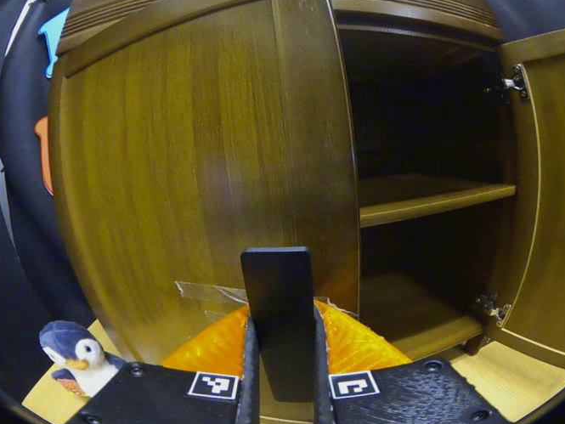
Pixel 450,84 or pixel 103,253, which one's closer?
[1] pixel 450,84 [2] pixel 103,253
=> 2
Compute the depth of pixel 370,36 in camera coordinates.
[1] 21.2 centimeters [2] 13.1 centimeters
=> 1
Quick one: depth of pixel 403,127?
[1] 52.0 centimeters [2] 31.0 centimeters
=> 1
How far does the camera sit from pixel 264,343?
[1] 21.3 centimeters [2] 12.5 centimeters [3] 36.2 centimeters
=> 2
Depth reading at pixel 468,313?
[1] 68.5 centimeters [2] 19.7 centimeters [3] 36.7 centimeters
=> 3
